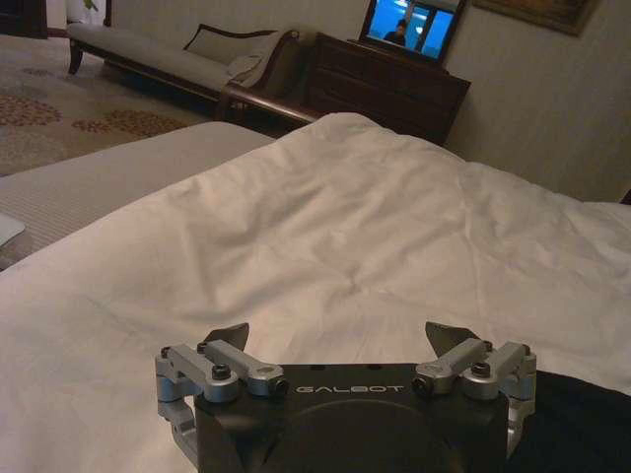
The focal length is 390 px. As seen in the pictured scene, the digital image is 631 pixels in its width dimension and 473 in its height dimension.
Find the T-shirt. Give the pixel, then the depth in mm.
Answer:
(583, 425), 383 mm

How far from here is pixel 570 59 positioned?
9.558 feet

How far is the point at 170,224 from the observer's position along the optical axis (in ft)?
1.427

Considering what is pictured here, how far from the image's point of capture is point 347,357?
375 mm

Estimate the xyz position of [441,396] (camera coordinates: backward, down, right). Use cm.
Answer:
(-13.6, 5.5, 4.4)

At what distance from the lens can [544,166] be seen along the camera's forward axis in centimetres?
323.2

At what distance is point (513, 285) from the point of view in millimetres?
609

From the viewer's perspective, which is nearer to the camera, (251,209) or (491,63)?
(251,209)

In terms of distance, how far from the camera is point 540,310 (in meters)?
0.568

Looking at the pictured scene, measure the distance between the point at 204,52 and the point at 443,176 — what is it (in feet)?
10.218

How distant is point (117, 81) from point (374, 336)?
145.50 inches

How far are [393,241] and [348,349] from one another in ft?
0.937

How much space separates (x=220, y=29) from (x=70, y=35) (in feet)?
3.845

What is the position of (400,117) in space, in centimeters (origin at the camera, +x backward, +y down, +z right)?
(-289.3, -91.5, 62.0)

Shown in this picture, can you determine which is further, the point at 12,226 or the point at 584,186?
the point at 584,186

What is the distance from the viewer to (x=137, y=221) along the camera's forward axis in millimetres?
417

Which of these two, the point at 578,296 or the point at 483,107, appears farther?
the point at 483,107

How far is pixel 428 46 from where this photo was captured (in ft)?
10.075
